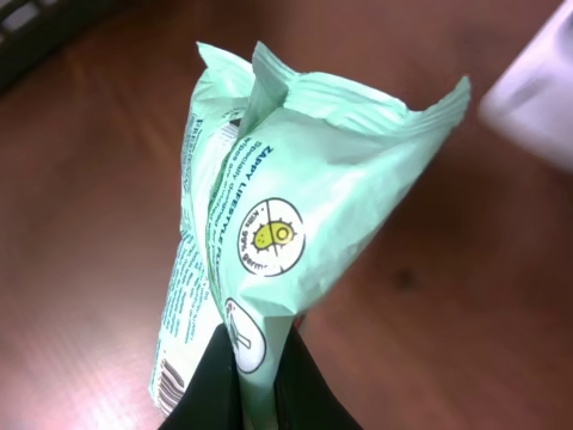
<question>What is the true 3D distance from pixel 162,188 to pixel 356,166? Answer in a sentence.</question>
<answer>A straight line from pixel 162,188 to pixel 356,166 would be 26.0 cm long.</answer>
<question>How much more distant than pixel 291,216 is pixel 86,270? Answer in a sentence.</question>
<answer>From the camera, pixel 86,270 is more distant than pixel 291,216 by 22.2 cm.</answer>
<question>How do pixel 356,166 and pixel 162,188 compare, which is closer to the camera? Answer in a sentence.</question>
<answer>When pixel 356,166 and pixel 162,188 are compared by distance to the camera, the closer is pixel 356,166.</answer>
<question>What's the distance from my viewpoint to pixel 272,24? Answer in a sentence.</question>
<answer>Pixel 272,24 appears at a camera distance of 33.5 cm.</answer>
